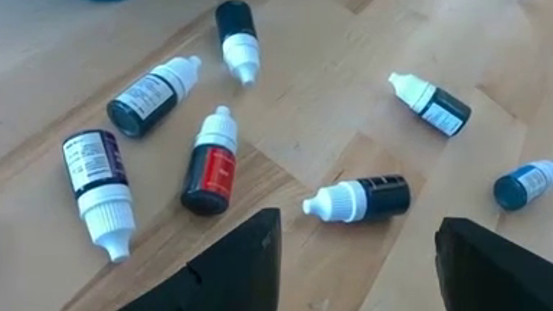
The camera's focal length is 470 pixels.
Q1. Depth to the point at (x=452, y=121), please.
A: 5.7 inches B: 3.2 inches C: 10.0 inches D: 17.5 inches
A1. C

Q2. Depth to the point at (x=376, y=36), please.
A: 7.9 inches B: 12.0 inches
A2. B

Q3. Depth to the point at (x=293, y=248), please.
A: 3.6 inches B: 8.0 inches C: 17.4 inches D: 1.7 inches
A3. B

